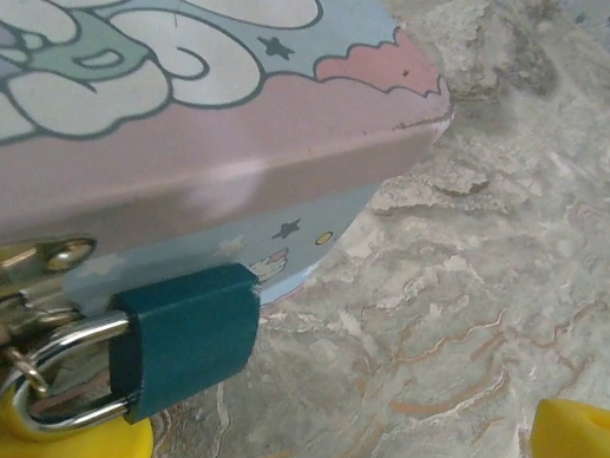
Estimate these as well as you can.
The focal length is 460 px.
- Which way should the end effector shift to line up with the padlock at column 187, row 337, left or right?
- Left
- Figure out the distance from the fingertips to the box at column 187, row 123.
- 6.5 cm
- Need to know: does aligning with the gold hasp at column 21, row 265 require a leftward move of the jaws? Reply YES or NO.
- YES
